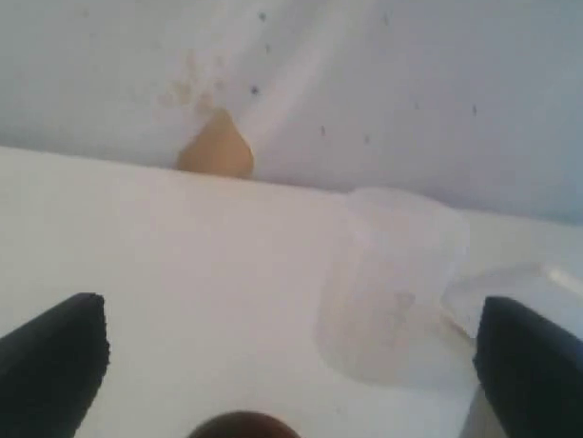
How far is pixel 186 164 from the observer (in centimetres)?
69.7

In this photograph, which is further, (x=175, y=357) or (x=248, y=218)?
(x=248, y=218)

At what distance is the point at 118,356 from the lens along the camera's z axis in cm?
36.0

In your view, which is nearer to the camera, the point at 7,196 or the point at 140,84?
the point at 7,196

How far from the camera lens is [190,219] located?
566mm

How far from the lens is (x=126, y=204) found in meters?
0.567

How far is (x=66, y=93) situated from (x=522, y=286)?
0.645 metres

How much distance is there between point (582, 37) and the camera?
0.651 meters

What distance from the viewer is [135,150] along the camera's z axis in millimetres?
683

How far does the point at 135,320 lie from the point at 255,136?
1.185 feet

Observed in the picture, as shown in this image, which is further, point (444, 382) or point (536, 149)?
point (536, 149)

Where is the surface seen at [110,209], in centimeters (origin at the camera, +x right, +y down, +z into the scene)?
(-21.3, -1.2, 55.1)

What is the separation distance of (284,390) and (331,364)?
0.170 feet

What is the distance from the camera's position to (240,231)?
563 mm

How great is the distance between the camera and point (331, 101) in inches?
26.26

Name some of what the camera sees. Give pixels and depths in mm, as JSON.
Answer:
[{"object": "frosted cup", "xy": [392, 292], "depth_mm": 351}]

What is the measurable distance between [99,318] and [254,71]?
0.572 meters

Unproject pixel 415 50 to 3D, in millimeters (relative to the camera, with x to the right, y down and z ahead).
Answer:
(171, -232, 642)
